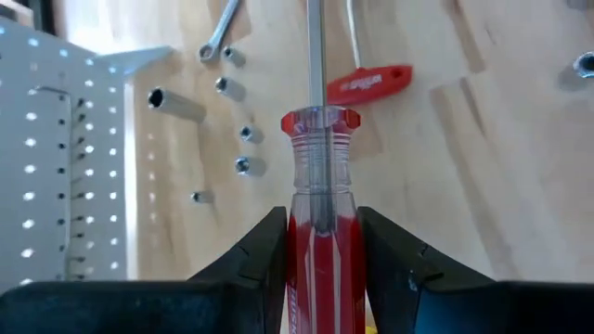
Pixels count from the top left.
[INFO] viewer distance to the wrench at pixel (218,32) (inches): 12.5
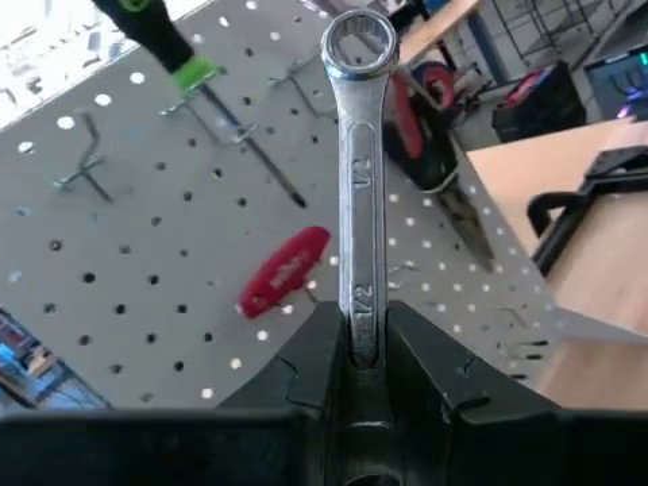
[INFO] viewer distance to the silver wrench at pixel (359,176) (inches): 4.0
